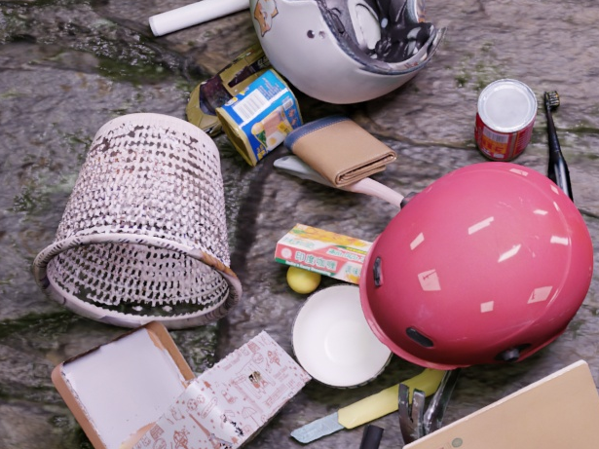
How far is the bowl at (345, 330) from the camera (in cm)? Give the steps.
Opposite edges: (313, 293), (360, 385)
Physical size ≈ 11.7 cm
Apparent size = sqrt((360 - 313)^2 + (385 - 293)^2) = 103 px
Focal length ≈ 890 px
Depth = focal length * physical size / apparent size = 890 * 11.7 / 103 = 101.1 cm
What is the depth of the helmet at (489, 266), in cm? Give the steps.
Opposite edges: (362, 266), (592, 264)
Physical size ≈ 23.1 cm
Apparent size = sqrt((592 - 362)^2 + (266 - 264)^2) = 230 px
Depth = focal length * physical size / apparent size = 890 * 23.1 / 230 = 89.4 cm
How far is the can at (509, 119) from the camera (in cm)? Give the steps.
Opposite edges: (506, 78), (506, 161)
Physical size ≈ 9.7 cm
Apparent size = 161 - 78 = 83 px
Depth = focal length * physical size / apparent size = 890 * 9.7 / 83 = 104.0 cm
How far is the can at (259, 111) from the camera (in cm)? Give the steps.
Opposite edges: (229, 140), (292, 90)
Physical size ≈ 9.6 cm
Apparent size = sqrt((292 - 229)^2 + (140 - 90)^2) = 80 px
Depth = focal length * physical size / apparent size = 890 * 9.6 / 80 = 106.8 cm
